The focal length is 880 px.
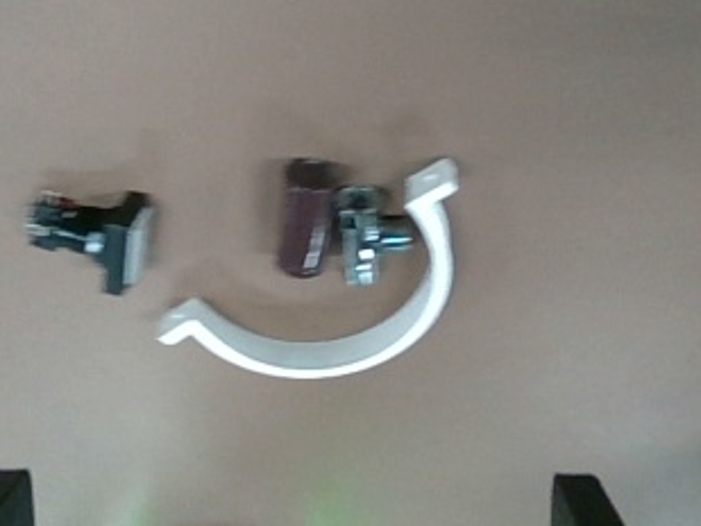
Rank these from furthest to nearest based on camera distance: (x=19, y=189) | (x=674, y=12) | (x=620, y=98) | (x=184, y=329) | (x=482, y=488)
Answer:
1. (x=482, y=488)
2. (x=184, y=329)
3. (x=19, y=189)
4. (x=620, y=98)
5. (x=674, y=12)

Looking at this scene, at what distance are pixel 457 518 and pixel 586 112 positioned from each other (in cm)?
34.6

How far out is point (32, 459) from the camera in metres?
0.622

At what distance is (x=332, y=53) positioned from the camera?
1.413ft

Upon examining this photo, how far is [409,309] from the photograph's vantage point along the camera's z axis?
1.733 feet

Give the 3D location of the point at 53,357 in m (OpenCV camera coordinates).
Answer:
(-0.188, 0.059, 0.560)

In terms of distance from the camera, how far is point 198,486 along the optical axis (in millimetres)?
643

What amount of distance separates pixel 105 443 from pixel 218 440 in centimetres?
7.8

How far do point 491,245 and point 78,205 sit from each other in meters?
0.234

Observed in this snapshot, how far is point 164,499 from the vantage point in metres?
0.651

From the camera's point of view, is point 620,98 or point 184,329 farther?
point 184,329

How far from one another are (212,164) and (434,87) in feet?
0.412

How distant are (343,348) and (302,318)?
3.1cm

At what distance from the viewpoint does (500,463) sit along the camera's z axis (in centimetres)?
63.1

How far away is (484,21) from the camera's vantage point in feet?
1.382

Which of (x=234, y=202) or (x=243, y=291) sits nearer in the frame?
(x=234, y=202)

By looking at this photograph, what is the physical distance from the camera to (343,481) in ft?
2.104

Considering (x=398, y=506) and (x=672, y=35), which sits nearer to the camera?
(x=672, y=35)

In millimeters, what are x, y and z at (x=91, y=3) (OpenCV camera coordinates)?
(-124, -125, 412)

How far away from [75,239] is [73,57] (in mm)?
102

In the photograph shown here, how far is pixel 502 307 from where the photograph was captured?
53.9 centimetres

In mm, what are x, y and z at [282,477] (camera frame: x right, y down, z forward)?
(-48, 151, 637)

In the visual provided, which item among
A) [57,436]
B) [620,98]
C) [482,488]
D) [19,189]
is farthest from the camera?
[482,488]
